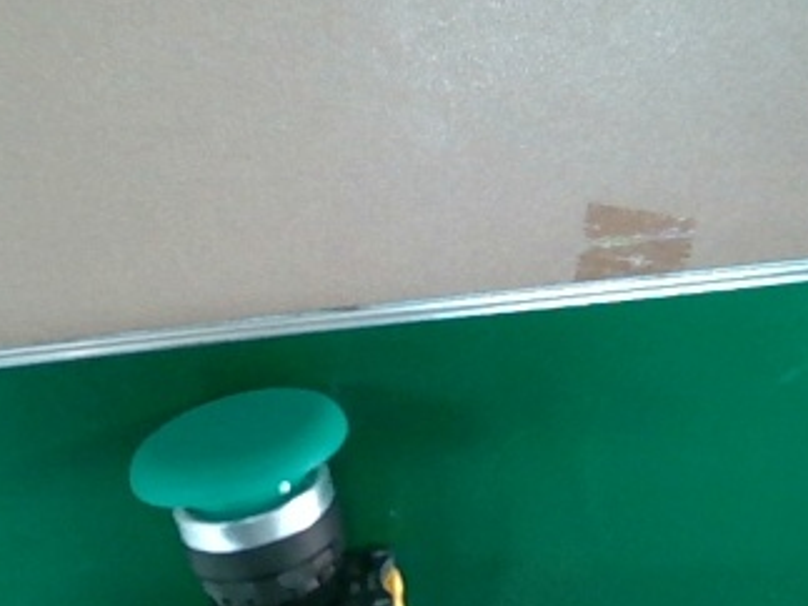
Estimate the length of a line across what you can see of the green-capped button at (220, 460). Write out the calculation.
True size ≈ 3.9 cm
Edge pixels: (131, 486), (345, 425)
Size in pixels = √((345 − 131)² + (486 − 425)²) = 223 px
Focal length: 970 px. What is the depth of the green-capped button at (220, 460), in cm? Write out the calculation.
Distance = focal length × true size / size in pixels = 970 × 3.9 / 223 = 17.0 cm
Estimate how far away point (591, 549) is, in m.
0.20
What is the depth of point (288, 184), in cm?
25.1
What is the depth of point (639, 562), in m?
0.20
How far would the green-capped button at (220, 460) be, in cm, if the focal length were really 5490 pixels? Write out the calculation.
Distance = focal length × true size / size in pixels = 5490 × 3.9 / 223 = 96.0 cm
